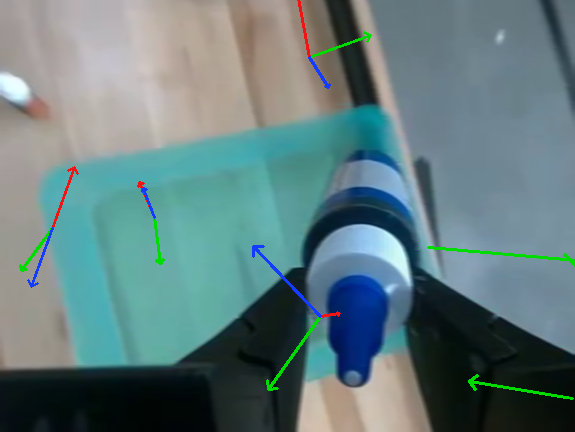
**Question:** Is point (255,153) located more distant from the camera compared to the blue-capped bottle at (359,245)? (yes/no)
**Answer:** yes

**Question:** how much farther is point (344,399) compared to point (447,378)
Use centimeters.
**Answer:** approx. 26.3 cm

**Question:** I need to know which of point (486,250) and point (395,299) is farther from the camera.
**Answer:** point (486,250)

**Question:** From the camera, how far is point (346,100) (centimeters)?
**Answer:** approx. 37.2 cm

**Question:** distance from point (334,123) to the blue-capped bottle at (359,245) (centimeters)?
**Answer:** approx. 29.2 cm

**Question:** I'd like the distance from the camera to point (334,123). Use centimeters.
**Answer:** approx. 36.6 cm

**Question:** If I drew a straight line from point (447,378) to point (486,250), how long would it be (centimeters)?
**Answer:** approx. 138.0 cm

